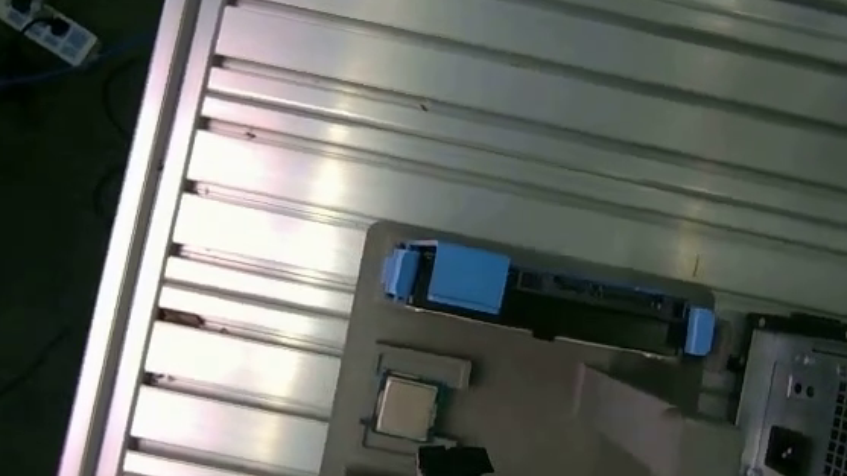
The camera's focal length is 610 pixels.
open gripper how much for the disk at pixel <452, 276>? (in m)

Roughly 0.026 metres

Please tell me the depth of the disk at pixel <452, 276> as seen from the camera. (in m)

Roughly 0.212 metres

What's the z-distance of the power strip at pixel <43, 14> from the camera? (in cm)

Roughly 116.8 centimetres

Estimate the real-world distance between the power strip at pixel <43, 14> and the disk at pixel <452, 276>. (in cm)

Roughly 129.1 centimetres

